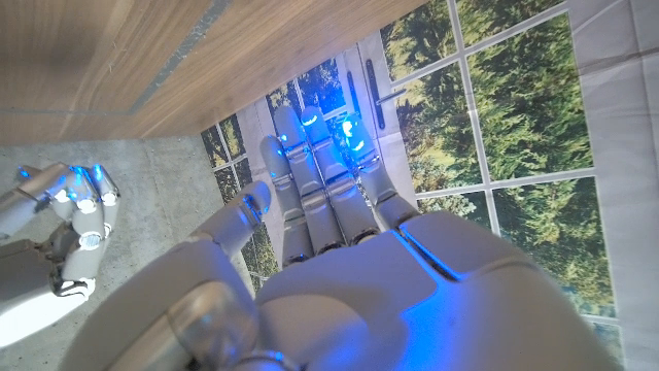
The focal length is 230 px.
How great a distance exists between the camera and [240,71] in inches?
17.34

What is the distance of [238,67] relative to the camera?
0.422 m

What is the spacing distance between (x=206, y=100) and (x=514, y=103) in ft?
1.940

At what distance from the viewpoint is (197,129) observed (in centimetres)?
75.9

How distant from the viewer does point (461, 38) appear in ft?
1.162

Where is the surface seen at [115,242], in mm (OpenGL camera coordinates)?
(-585, -134, -646)

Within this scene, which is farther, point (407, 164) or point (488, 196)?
point (407, 164)

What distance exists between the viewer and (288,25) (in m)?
0.336

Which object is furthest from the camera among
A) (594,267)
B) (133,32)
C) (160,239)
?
(160,239)

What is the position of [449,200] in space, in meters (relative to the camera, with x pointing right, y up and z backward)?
(0.223, -0.016, -0.410)

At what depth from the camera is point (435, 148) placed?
407 mm

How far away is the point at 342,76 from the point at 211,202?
648 mm

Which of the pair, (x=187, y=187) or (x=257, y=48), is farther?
(x=187, y=187)

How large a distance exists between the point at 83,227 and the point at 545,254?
57.1 cm

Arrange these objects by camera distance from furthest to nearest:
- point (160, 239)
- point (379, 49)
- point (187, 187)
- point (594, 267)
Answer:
point (187, 187), point (160, 239), point (379, 49), point (594, 267)

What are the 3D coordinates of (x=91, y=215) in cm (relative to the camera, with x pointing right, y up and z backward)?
(-21.4, -2.1, -21.2)

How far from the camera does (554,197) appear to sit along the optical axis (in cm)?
32.8

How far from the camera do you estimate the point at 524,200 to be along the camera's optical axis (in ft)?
1.142

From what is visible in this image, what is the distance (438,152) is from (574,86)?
0.173m

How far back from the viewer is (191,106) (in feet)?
1.813

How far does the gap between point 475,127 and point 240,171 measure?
656 mm

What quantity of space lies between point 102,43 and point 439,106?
47.7 centimetres

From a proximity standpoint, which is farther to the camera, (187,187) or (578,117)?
(187,187)
